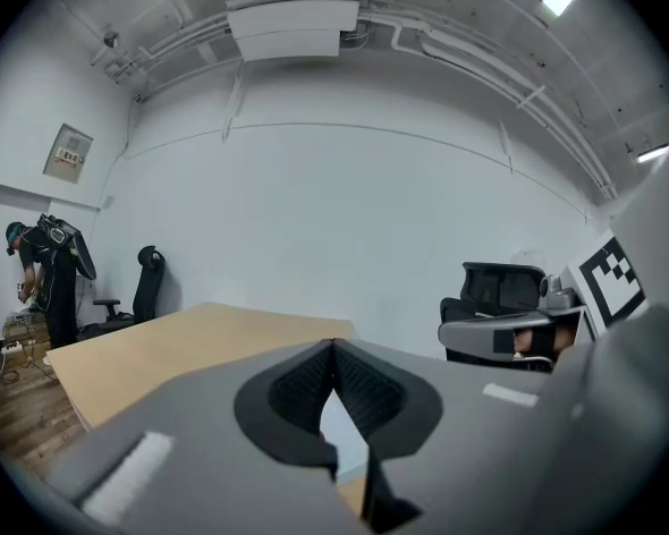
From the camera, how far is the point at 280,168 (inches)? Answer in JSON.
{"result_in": 42.4}
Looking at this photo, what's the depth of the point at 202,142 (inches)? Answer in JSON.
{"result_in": 41.1}
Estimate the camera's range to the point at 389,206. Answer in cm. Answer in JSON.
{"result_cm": 110.5}
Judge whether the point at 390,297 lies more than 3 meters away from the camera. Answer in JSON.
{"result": false}
